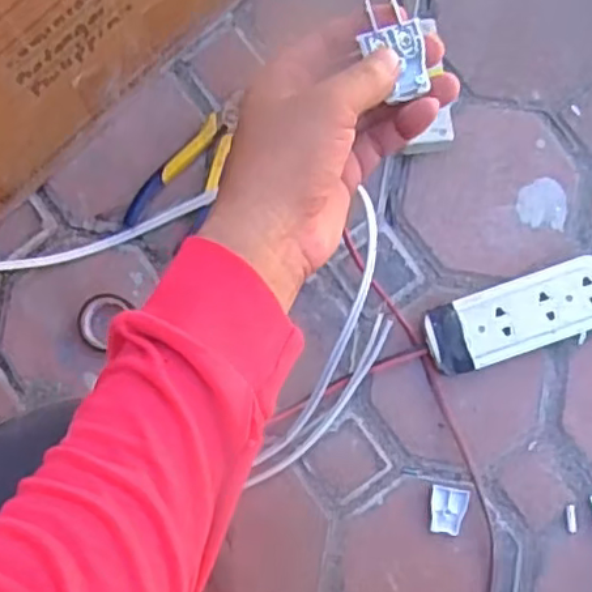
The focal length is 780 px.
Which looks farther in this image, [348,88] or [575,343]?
[575,343]

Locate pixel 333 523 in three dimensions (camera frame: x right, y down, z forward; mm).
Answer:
(32, 191, 653)

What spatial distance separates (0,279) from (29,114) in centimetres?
18.1

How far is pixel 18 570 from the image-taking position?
0.898ft

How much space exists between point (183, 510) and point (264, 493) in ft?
1.149

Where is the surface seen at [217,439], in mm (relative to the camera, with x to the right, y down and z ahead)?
(-32, 58, 315)

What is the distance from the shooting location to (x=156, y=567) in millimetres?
293

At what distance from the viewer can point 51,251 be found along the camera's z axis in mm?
684

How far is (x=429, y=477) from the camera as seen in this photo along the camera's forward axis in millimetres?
659

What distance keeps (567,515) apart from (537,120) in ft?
1.110

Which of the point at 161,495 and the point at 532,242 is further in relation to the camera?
the point at 532,242

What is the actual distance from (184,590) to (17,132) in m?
0.395

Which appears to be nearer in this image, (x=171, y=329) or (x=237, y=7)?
(x=171, y=329)

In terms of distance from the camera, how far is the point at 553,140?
69.7 cm

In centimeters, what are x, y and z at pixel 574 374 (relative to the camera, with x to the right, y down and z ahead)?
(23.5, 6.7, 67.0)

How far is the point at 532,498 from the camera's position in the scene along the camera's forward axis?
2.156ft

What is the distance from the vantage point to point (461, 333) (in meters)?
0.649

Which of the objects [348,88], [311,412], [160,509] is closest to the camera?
[160,509]

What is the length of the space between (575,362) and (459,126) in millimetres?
228

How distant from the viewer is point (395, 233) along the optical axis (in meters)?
0.680

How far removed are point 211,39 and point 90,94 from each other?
13.9 centimetres

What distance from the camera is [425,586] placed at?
2.149 ft

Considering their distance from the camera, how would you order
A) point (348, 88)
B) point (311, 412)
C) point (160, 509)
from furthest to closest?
point (311, 412) > point (348, 88) > point (160, 509)
